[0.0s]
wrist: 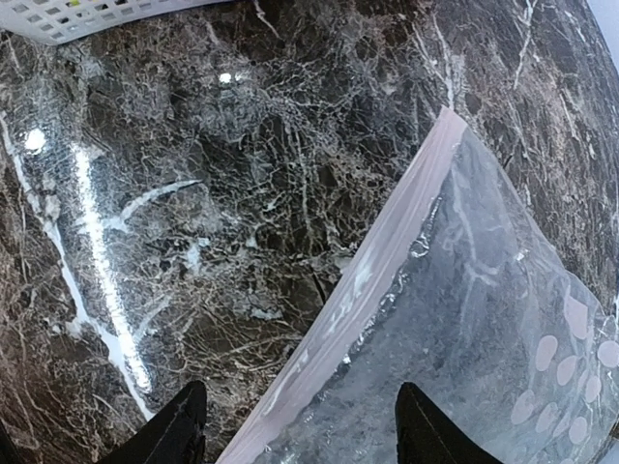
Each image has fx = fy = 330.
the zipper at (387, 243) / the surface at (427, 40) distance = 14.5 cm
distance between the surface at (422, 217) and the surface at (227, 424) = 16.4 cm
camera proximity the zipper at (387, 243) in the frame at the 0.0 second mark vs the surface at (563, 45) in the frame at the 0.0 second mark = the zipper at (387, 243) in the frame at the 0.0 second mark
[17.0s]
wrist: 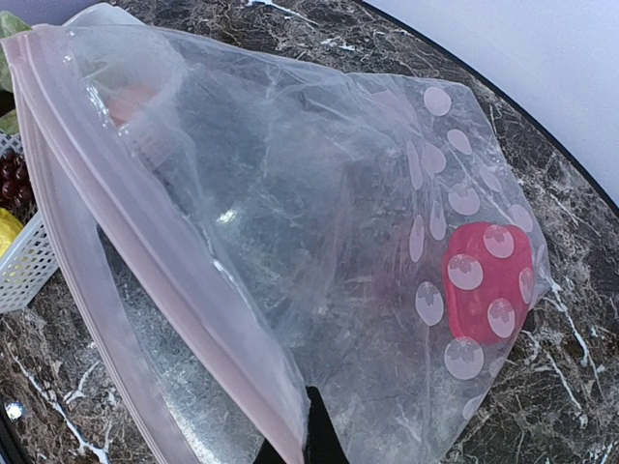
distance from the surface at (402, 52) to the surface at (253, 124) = 20.6 cm
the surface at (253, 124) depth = 33.3 cm
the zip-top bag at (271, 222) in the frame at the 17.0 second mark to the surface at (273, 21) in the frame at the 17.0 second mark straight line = 29.0 cm
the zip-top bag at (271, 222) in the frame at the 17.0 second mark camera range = 29.9 cm
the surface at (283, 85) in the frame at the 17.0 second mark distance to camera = 34.7 cm
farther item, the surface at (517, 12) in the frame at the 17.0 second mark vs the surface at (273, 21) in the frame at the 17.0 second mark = the surface at (273, 21) in the frame at the 17.0 second mark
